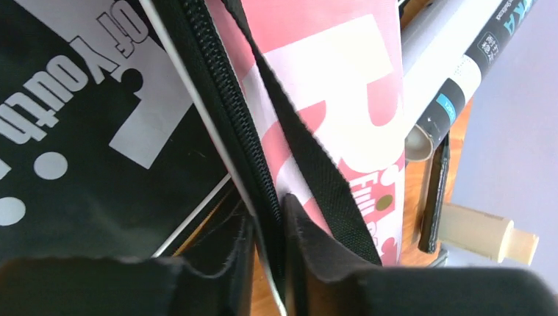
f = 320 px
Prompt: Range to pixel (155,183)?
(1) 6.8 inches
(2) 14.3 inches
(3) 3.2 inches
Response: 1

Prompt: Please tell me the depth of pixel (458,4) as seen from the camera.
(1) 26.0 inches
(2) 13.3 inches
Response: 2

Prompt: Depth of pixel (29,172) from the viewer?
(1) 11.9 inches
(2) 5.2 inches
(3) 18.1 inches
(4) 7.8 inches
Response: 2

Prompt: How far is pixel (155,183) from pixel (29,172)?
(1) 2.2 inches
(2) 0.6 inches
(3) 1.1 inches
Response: 1

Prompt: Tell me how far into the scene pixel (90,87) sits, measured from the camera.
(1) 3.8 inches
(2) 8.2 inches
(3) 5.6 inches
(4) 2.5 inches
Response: 3

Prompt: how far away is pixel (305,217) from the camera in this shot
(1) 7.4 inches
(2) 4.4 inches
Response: 2

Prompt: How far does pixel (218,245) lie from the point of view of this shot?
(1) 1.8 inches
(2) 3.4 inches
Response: 2

